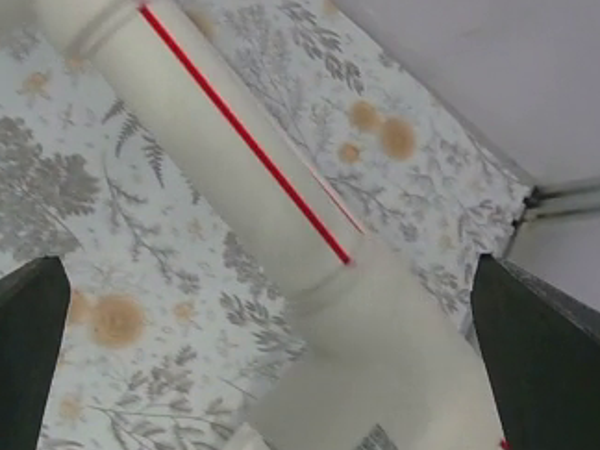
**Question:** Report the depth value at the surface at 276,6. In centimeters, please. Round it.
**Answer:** 63 centimeters, roughly.

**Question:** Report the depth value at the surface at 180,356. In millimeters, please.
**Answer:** Roughly 565 millimeters from the viewpoint.

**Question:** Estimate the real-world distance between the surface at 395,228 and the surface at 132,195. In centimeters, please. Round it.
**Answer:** Around 25 centimeters, point to point.

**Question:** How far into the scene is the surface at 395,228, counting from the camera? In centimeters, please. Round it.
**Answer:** 67 centimeters.

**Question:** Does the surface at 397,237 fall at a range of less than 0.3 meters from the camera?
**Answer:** No.

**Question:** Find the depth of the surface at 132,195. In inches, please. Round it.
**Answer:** It's roughly 22 inches from the lens.

